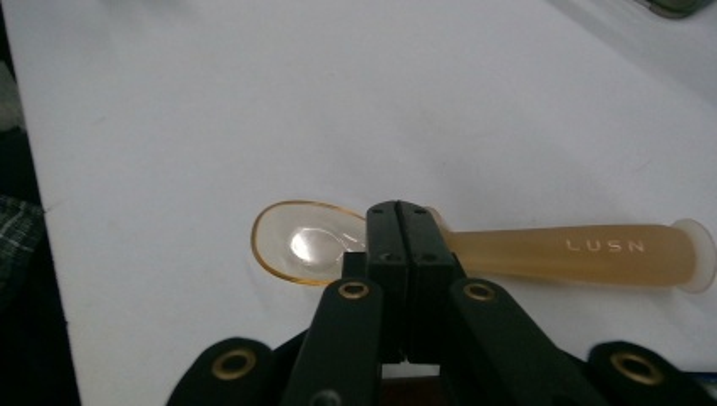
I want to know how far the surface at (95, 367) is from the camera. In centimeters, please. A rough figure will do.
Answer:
11 cm
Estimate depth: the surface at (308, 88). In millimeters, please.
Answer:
162 mm
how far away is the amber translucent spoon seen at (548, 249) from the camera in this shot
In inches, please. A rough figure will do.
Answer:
4 in
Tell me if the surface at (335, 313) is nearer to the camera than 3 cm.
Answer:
no
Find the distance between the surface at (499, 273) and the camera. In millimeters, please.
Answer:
112 mm
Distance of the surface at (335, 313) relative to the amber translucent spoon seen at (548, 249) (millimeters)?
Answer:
74 mm
